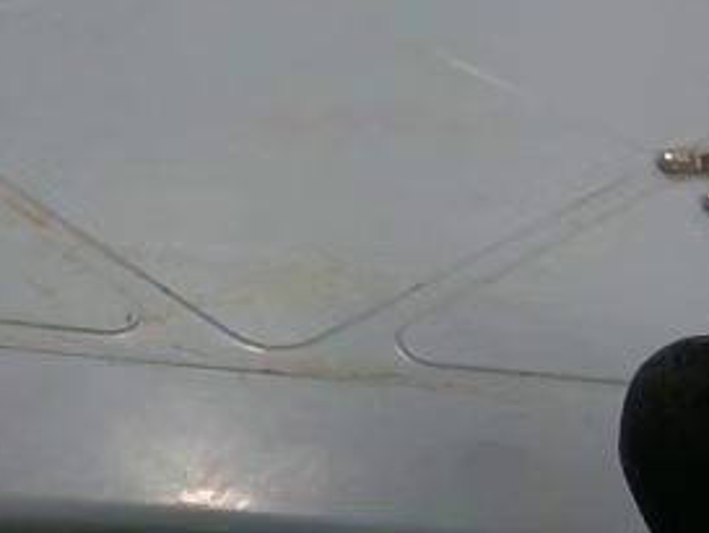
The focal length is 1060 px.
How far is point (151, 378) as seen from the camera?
0.459 feet

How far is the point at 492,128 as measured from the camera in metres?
0.22

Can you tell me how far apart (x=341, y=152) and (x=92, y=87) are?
49 millimetres

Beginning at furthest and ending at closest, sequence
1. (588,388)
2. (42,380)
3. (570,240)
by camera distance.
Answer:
(570,240) > (588,388) > (42,380)

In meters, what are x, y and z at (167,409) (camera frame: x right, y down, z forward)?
(-0.025, 0.019, 0.136)

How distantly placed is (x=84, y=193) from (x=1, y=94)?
34 millimetres

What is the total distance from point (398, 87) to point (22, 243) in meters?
0.10

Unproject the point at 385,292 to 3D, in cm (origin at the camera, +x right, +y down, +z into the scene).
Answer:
(0.5, 0.4, 16.7)

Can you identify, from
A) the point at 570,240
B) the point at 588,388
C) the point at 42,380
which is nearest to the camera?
the point at 42,380

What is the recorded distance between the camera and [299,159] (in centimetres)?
19.2

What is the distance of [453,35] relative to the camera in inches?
9.89

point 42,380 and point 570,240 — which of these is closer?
point 42,380

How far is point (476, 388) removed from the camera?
0.503ft

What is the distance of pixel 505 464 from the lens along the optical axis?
143 mm

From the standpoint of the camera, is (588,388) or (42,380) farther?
(588,388)

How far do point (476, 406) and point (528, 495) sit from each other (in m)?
0.02

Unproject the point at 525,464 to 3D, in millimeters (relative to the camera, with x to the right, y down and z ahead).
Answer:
(23, 27, 144)

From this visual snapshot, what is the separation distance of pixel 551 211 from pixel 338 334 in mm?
59

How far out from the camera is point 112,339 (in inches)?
5.67

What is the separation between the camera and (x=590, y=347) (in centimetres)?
16.7

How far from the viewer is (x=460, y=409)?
14.9 cm

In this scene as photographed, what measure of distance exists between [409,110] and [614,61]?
0.07 m
